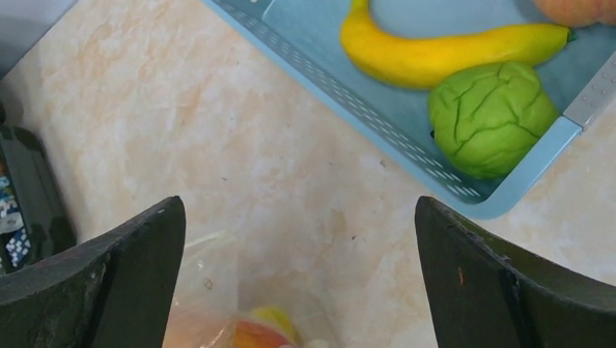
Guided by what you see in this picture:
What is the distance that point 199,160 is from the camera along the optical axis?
43.7 cm

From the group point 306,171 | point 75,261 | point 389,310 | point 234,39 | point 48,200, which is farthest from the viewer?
point 48,200

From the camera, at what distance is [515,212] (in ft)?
0.94

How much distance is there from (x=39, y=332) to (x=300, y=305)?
12.05 inches

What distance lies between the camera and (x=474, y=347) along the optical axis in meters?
0.10

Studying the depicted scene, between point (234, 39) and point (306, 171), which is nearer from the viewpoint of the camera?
point (306, 171)

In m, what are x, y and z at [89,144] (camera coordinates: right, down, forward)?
(-0.262, -0.036, 0.537)

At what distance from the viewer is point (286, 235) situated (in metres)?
0.38

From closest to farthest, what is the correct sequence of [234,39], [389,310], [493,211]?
[493,211] < [389,310] < [234,39]

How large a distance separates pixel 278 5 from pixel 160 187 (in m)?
0.22

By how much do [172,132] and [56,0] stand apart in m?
0.33

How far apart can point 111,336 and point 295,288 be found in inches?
11.04

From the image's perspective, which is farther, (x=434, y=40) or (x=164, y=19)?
(x=164, y=19)

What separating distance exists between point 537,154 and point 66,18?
622 millimetres

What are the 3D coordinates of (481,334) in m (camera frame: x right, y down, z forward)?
(0.037, 0.034, 0.096)

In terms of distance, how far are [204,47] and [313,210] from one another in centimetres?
21.1

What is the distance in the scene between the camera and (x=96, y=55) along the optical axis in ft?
1.81

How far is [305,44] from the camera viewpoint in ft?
1.25

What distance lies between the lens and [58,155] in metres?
0.57

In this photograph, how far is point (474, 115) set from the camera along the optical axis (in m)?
0.23

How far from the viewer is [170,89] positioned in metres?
0.47

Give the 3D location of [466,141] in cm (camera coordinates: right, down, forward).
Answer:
(8.5, -1.8, 23.9)

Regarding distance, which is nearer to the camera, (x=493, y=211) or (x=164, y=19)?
(x=493, y=211)
